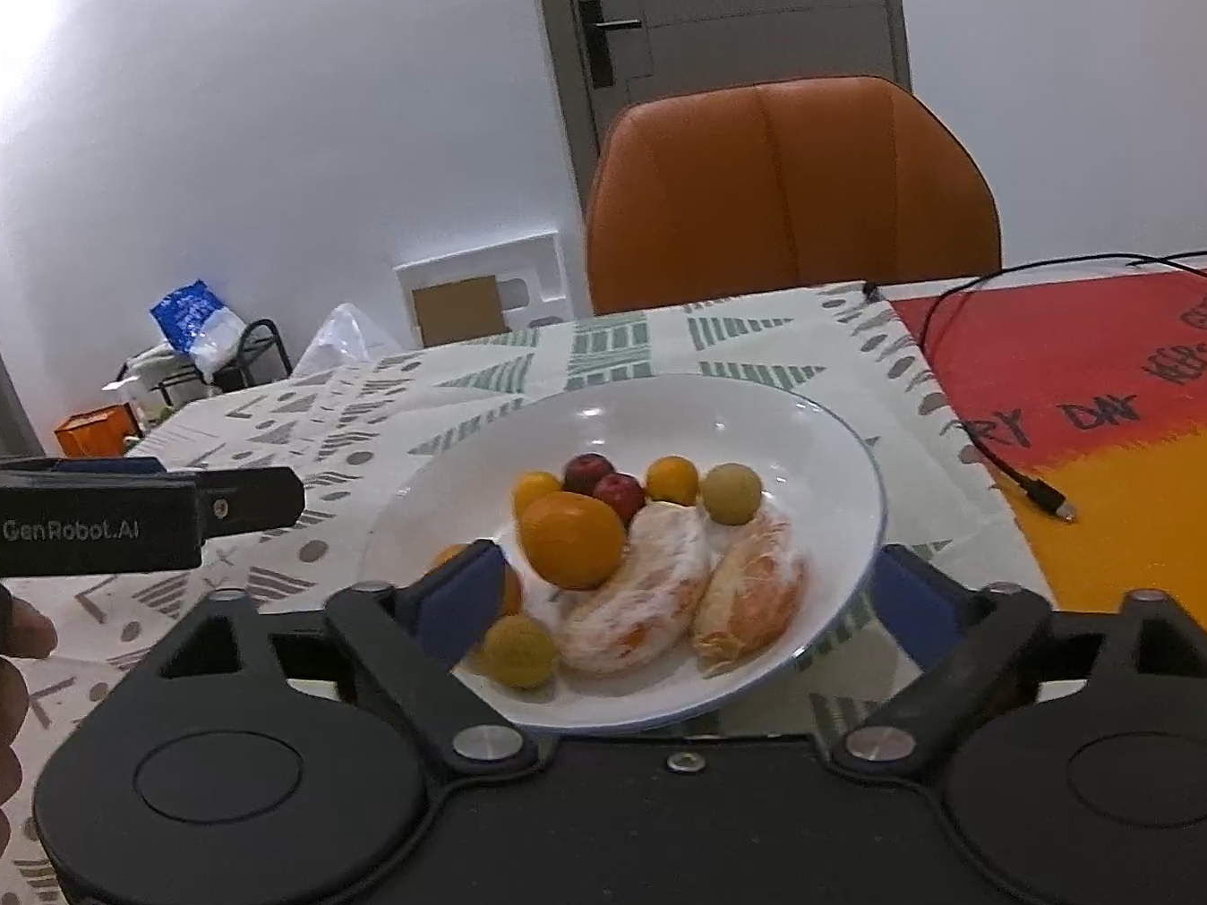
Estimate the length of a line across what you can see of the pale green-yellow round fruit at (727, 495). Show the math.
Physical span ~ 2.6 cm
Edges: (700, 495), (763, 495)
Apparent span = 763 - 700 = 63 px
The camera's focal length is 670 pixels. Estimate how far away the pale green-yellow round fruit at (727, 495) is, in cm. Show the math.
Distance from the camera = focal length * physical span / apparent span = 670 * 2.6 / 63 = 27.7 cm
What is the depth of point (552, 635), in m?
0.227
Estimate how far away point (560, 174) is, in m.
1.644
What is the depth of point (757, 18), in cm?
147.7
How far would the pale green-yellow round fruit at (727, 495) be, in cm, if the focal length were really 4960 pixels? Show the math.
Distance from the camera = focal length * physical span / apparent span = 4960 * 2.6 / 63 = 204.7 cm
